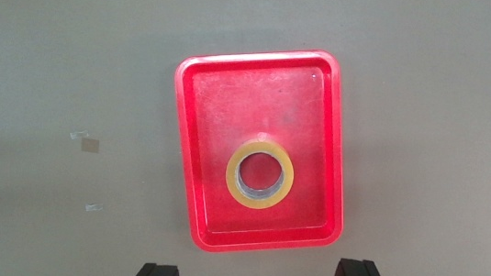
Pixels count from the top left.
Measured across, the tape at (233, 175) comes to 110mm.
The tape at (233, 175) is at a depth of 580mm.
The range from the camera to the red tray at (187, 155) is 590mm.
